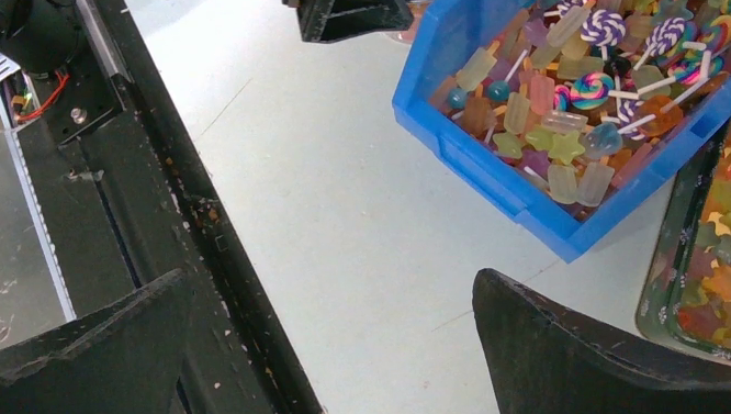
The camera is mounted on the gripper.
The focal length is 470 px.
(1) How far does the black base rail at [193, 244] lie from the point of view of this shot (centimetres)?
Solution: Around 37.1 centimeters.
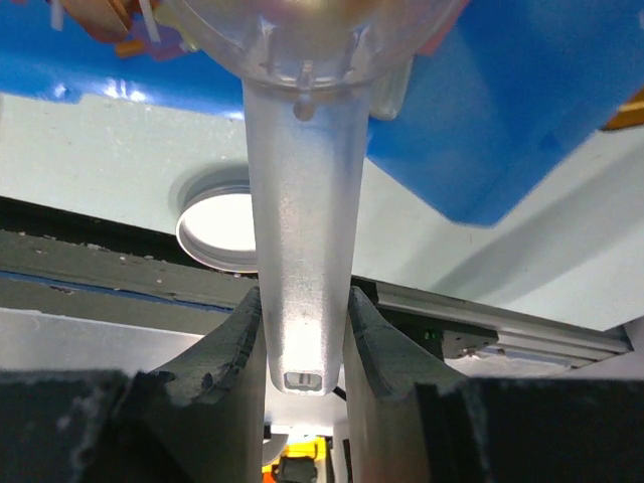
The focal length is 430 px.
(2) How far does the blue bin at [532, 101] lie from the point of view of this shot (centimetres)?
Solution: Around 8.3 centimeters.
